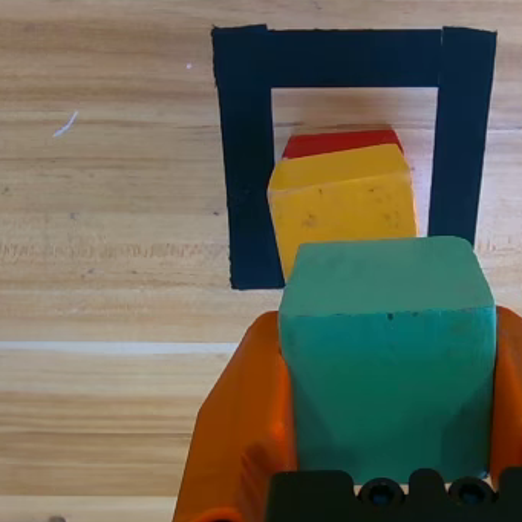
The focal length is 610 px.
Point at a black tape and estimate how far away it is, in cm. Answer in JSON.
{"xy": [259, 58], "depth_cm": 22.0}
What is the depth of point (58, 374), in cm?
27.8
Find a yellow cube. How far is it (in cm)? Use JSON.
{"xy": [354, 193], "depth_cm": 16.0}
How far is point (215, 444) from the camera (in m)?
0.100
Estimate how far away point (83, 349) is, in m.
0.272
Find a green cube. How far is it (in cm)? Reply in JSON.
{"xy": [388, 322], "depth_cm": 11.6}
